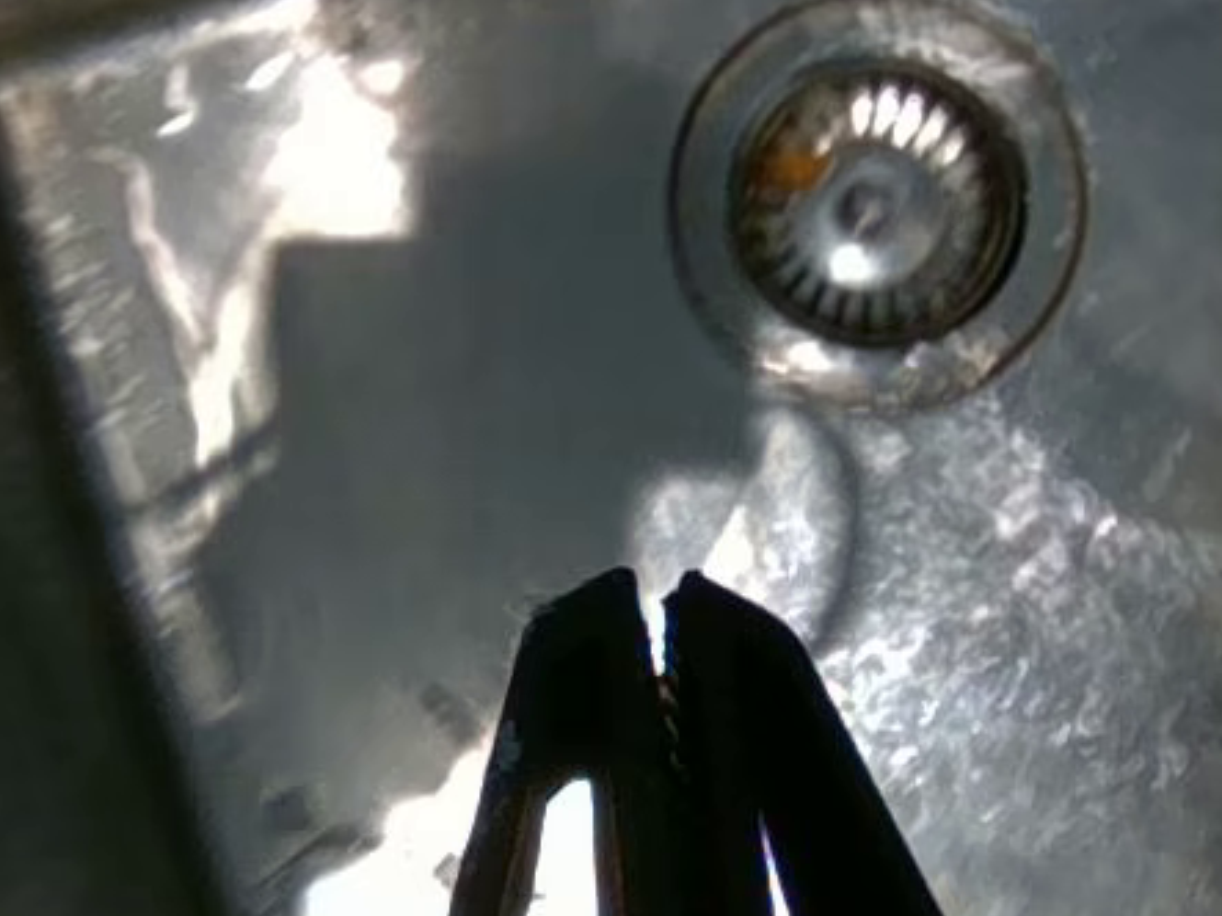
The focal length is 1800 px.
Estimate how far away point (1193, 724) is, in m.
0.536
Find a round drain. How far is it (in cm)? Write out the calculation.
Location: (875, 155)
Opposite edges: (674, 201), (1082, 201)
Size in the image = 1082 - 674 = 408 px
Physical size: about 12.1 cm
Distance from the camera = focal length * physical size / size in the image = 1800 * 12.1 / 408 = 53.4 cm
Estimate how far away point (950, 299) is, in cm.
53.0
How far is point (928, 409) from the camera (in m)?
0.530
